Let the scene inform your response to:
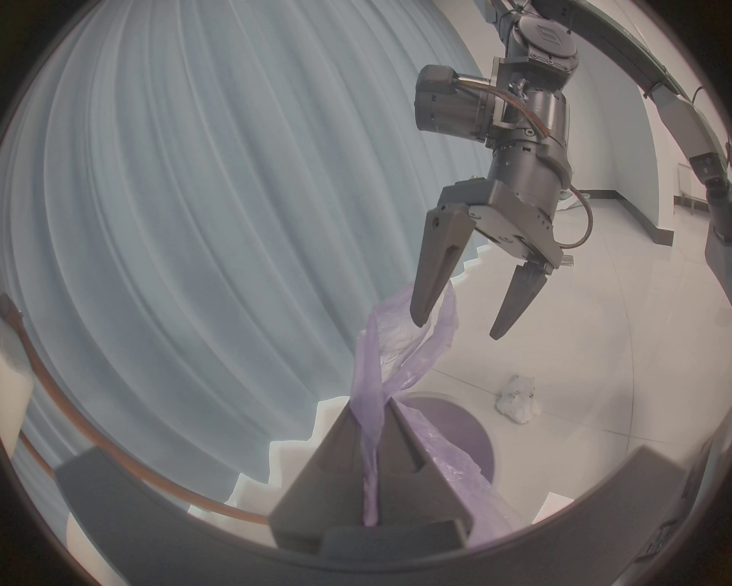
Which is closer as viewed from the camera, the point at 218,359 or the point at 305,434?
the point at 218,359

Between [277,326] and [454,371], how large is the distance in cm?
52.2

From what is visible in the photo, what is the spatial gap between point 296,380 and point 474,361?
21.29 inches

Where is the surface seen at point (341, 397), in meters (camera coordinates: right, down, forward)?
(-0.071, 0.313, 0.551)

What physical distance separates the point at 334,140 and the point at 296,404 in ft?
2.533

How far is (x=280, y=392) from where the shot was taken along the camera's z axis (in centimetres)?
46.3

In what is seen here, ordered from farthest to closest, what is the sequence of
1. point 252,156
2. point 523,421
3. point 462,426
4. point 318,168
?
point 318,168, point 252,156, point 523,421, point 462,426

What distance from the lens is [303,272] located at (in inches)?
20.27

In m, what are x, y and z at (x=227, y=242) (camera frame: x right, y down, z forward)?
(-0.296, -0.109, 0.367)

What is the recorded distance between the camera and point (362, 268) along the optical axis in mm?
618

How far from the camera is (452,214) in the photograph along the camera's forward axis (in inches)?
3.98

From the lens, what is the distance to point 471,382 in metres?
0.496

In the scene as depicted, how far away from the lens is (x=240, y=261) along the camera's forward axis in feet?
1.262

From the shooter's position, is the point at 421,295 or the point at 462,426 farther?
the point at 462,426

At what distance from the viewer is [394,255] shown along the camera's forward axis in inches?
24.65

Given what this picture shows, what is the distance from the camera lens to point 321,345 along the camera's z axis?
47.5 centimetres

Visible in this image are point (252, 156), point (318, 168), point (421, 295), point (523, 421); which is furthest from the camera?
point (318, 168)

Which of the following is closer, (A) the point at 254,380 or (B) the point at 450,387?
(A) the point at 254,380

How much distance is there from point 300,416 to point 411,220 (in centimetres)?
74.6

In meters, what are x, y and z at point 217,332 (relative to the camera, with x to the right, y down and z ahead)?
(-0.309, 0.081, 0.350)

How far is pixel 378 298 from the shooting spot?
66.1 centimetres

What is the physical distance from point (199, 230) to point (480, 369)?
828 mm

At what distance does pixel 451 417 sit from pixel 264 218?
21.82 inches
